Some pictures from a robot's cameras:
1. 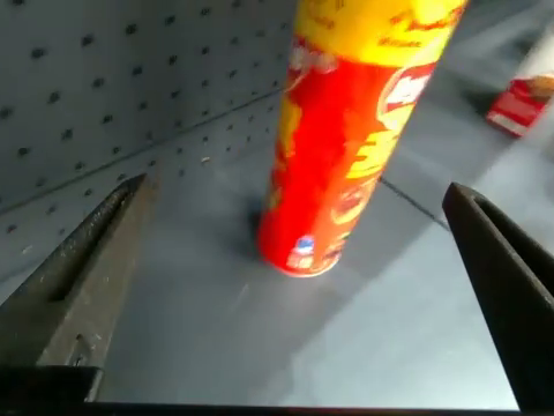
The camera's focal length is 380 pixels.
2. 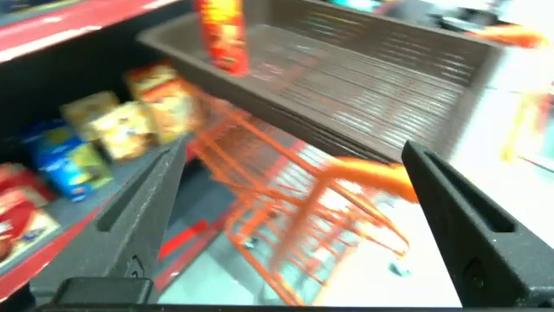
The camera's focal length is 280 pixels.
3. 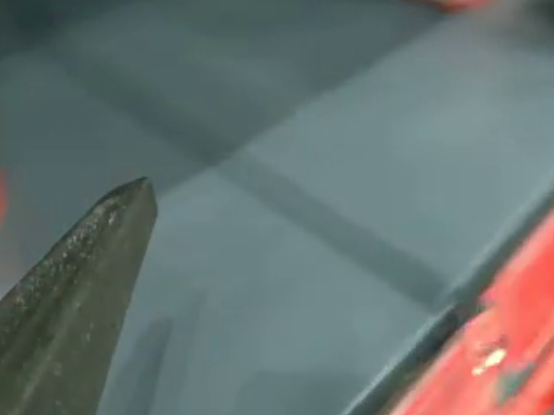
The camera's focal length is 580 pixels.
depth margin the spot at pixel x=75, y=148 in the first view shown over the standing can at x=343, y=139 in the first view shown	1.6 in
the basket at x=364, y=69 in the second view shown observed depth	21.1 in
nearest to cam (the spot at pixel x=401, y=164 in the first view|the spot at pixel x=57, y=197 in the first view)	the spot at pixel x=57, y=197 in the first view
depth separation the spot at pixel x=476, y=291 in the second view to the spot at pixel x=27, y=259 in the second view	18.6 in
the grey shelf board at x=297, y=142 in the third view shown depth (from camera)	10.1 in
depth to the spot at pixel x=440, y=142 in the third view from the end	15.8 in
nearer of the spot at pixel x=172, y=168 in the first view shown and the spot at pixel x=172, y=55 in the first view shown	the spot at pixel x=172, y=55 in the first view shown
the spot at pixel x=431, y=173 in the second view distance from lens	3.9 in
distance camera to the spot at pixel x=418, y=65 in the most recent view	11.5 in
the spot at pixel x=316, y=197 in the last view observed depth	9.2 in
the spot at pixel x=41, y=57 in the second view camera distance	22.9 in
